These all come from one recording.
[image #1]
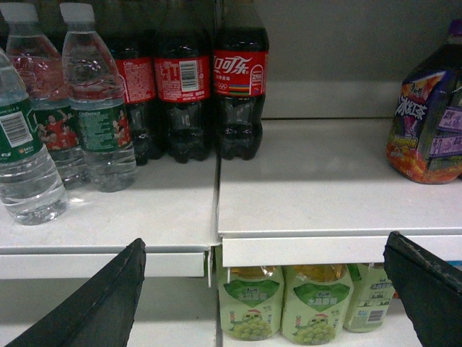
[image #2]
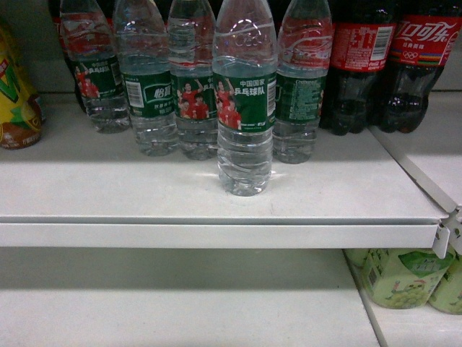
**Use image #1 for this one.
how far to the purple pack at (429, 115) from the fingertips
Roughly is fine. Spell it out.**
Thirty-five centimetres.

